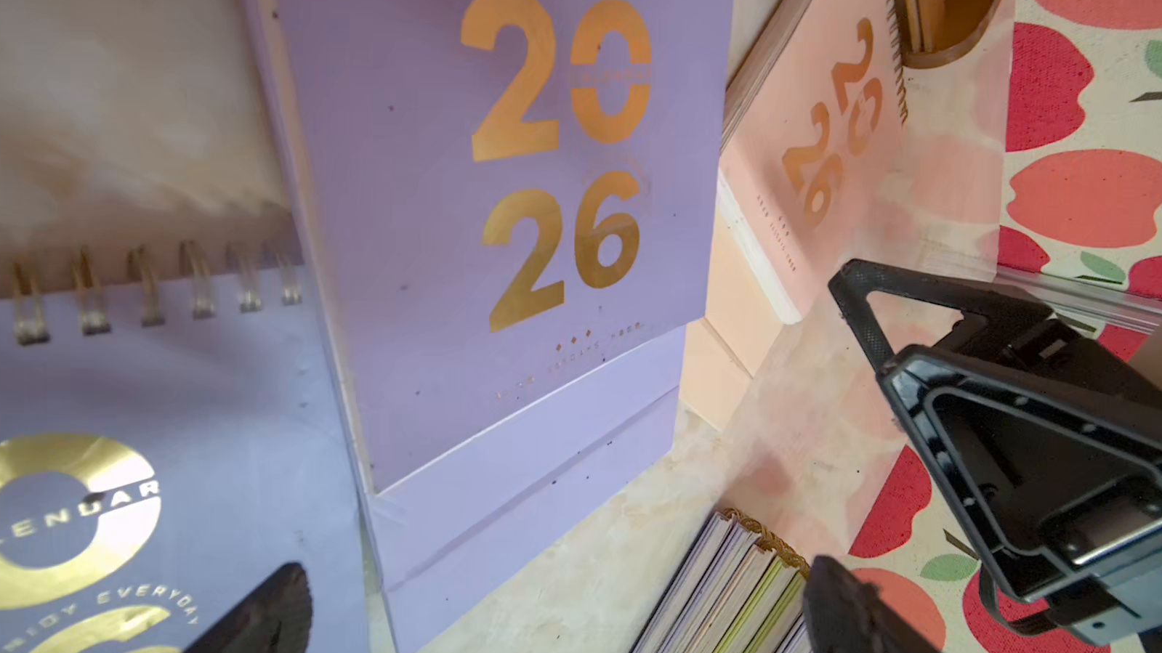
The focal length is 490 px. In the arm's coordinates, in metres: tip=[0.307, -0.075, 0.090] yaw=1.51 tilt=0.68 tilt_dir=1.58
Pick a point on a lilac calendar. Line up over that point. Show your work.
Lilac calendar: at (488, 29)
Going straight down, the gripper lands at: (414, 420)
Gap right in the picture ≈ 0.030 m
Gap up in the picture ≈ 0.094 m
Picture right, in the arm's axes = (cos(yaw), sin(yaw)) = (cos(1.51), sin(1.51)) = (0.061, 0.998)
Picture up, in the arm's axes = (-sin(yaw), cos(yaw)) = (-0.998, 0.061)
Move = gap right * picture right + gap up * picture up = 0.030 * (0.061, 0.998) + 0.094 * (-0.998, 0.061) = (-0.092, 0.036) m
New position = tip + move = (0.307, -0.075) + (-0.092, 0.036) = (0.215, -0.039) m
Length of the move = sqrt((-0.092)^2 + 0.036^2) = 0.099 m
Lined up to begin with (within 0.02 m)? 0.099 >= 0.02, so no
